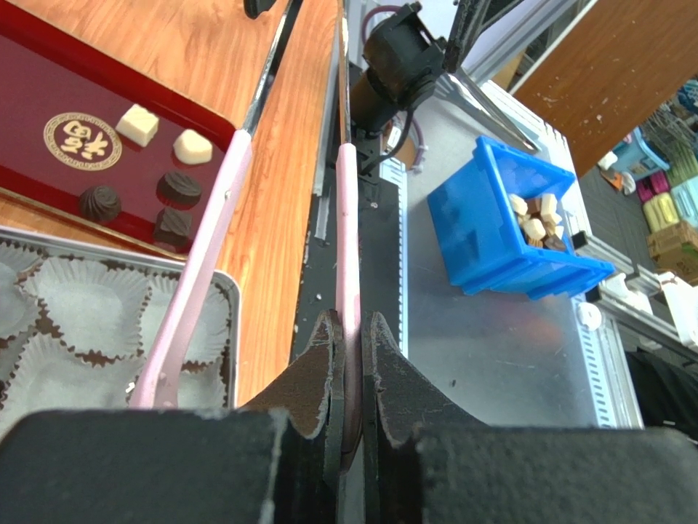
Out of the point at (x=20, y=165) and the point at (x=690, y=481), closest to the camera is the point at (x=690, y=481).
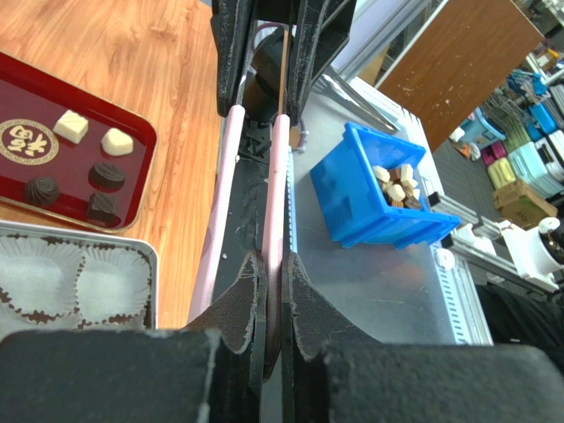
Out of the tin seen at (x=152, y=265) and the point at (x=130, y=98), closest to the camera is the tin seen at (x=152, y=265).
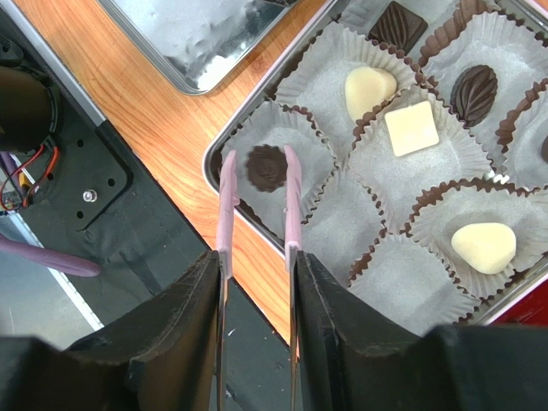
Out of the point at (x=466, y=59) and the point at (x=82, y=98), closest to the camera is the point at (x=466, y=59).
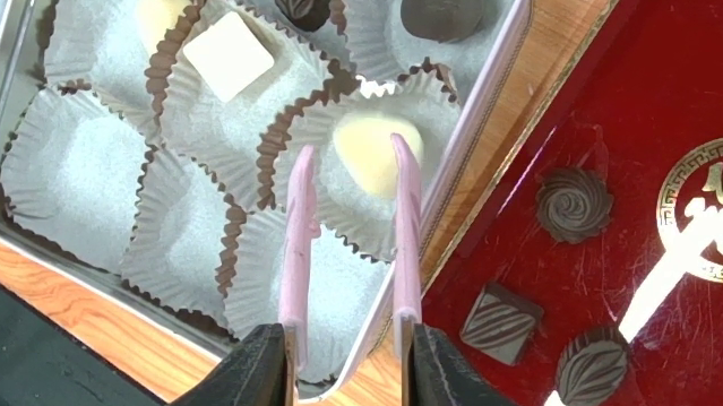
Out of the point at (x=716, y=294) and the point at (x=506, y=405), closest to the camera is the point at (x=506, y=405).
